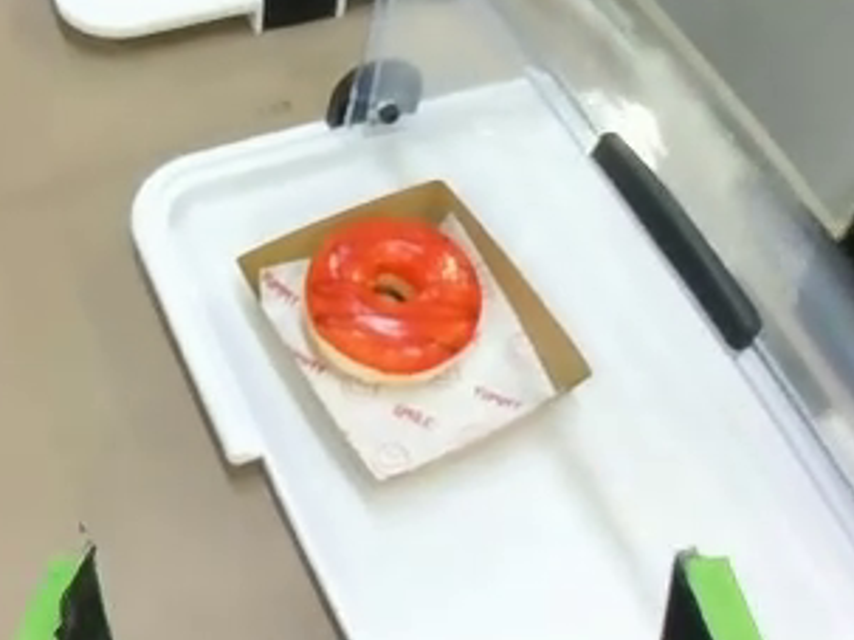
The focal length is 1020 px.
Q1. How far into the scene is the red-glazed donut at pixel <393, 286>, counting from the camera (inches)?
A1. 20.5 inches

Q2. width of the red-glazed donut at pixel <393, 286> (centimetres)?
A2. 8.8 centimetres

